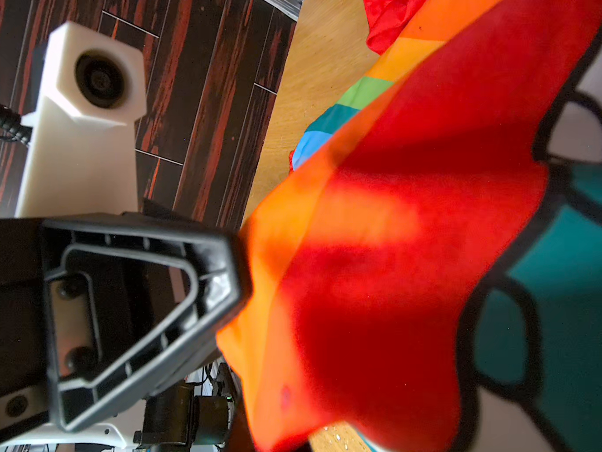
Query: I'm wondering how far the surface at (163, 323) is from the surface at (17, 176). No need to be exact. Tell me briefly.
Result: Roughly 0.70 m in a straight line.
Query: In this photo, does the surface at (400, 6) lie less than 0.6 m from the point the shot was taken from? True or false?
Result: true
Query: Judging from the image, how far is the surface at (273, 447) from the surface at (127, 35)? No need to be exact. Tell me briefly.
Result: approx 0.74 m
Query: If I'm looking through this camera, how far away is the surface at (60, 168)? No need to be exact. Answer in a sentence.
Result: Its depth is about 0.11 m.
Query: Judging from the image, how far is the surface at (400, 6) from the surface at (60, 168)? No need to be exact. Answer in a sentence.
Result: My estimate is 0.32 m.
Query: From the viewpoint of this shot, is the surface at (127, 35) under 1 m away? True or false?
Result: true
Query: Looking at this photo, is the surface at (201, 243) farther from the camera than the surface at (17, 176)? True or false?
Result: false
